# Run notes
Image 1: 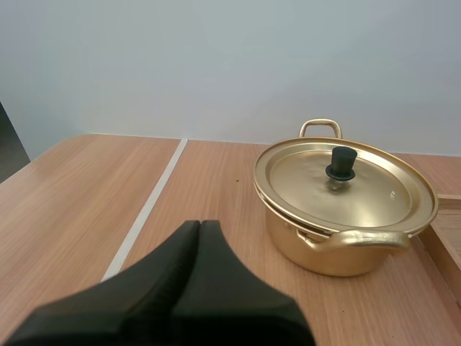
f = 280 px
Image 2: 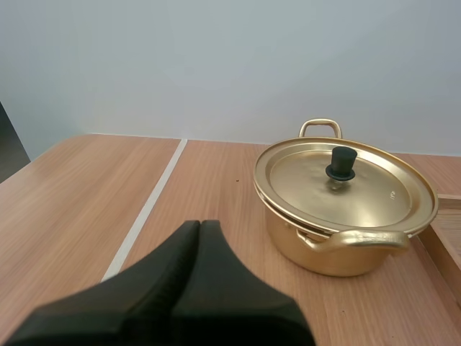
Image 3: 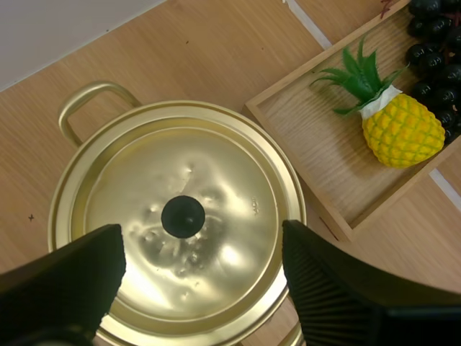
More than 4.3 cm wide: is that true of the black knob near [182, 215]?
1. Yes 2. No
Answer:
2
